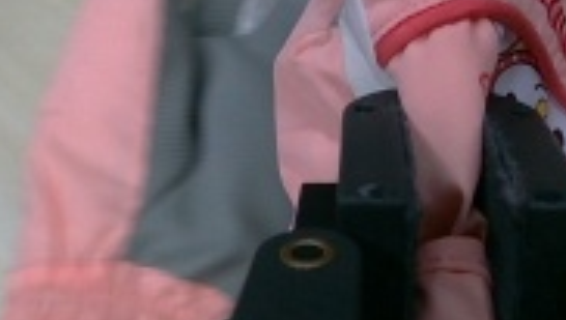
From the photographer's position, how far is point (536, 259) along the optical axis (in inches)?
2.85

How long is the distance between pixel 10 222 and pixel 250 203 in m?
0.084

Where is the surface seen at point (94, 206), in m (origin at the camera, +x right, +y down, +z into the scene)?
(-0.061, 0.015, 0.233)

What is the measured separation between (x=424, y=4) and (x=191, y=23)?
0.604 feet

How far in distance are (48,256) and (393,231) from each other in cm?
18.2

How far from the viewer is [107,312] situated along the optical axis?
222mm

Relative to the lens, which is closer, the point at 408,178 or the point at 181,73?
the point at 408,178

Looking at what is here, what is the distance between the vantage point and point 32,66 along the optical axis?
0.891 feet

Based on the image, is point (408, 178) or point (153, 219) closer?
point (408, 178)

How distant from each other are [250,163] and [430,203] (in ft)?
0.485

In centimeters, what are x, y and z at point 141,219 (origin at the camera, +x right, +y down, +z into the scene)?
(-4.5, 1.9, 23.2)

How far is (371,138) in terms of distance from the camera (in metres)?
0.087

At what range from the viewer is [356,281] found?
6.6 cm

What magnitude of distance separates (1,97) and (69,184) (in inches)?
2.26

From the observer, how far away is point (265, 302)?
0.064 m

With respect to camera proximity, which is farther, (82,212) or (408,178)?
(82,212)

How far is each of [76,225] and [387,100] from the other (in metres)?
0.163

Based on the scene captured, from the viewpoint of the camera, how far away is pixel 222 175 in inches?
9.23

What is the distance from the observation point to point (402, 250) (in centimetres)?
7.4

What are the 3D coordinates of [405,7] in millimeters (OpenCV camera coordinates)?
(17, -21, 90)

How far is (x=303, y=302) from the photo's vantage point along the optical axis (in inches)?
2.51
